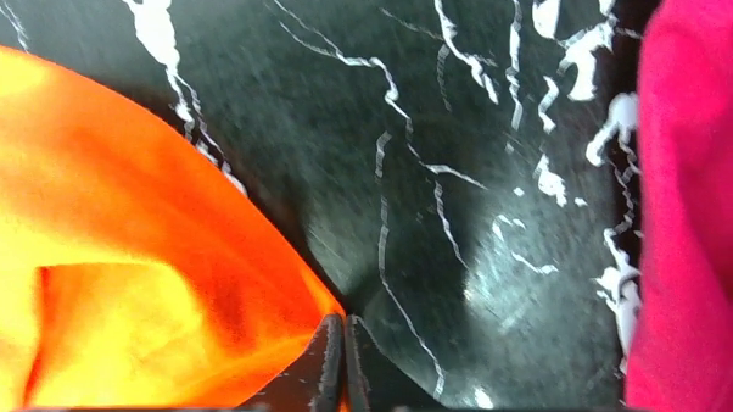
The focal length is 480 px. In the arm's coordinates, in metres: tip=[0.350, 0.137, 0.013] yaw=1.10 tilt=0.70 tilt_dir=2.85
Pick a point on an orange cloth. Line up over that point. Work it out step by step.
Orange cloth: pixel (122, 279)
Going straight down, the gripper lands at: (342, 328)
Gap right in the picture ~ -0.066 m
Gap up in the picture ~ 0.016 m
Picture right, in the arm's axes = (cos(yaw), sin(yaw)) = (cos(1.10), sin(1.10)) = (0.454, 0.891)
Picture up, in the arm's axes = (-sin(yaw), cos(yaw)) = (-0.891, 0.454)
Move = gap right * picture right + gap up * picture up = -0.066 * (0.454, 0.891) + 0.016 * (-0.891, 0.454) = (-0.044, -0.052) m
New position = tip + move = (0.350, 0.137) + (-0.044, -0.052) = (0.306, 0.085) m
Distance to move = sqrt((-0.044)**2 + (-0.052)**2) = 0.068 m
Lined up to begin with (within 0.02 m)? 0.068 >= 0.02, so no
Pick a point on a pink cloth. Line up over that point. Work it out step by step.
Pink cloth: pixel (680, 367)
Going straight down, the gripper lands at: (342, 328)
Gap right in the picture ~ 0.091 m
Gap up in the picture ~ -0.003 m
Picture right, in the arm's axes = (cos(yaw), sin(yaw)) = (cos(1.10), sin(1.10)) = (0.454, 0.891)
Picture up, in the arm's axes = (-sin(yaw), cos(yaw)) = (-0.891, 0.454)
Move = gap right * picture right + gap up * picture up = 0.091 * (0.454, 0.891) + (-0.003) * (-0.891, 0.454) = (0.044, 0.080) m
New position = tip + move = (0.350, 0.137) + (0.044, 0.080) = (0.394, 0.217) m
Distance to move = sqrt(0.044**2 + 0.080**2) = 0.091 m
Lined up to begin with (within 0.02 m)? 0.091 >= 0.02, so no
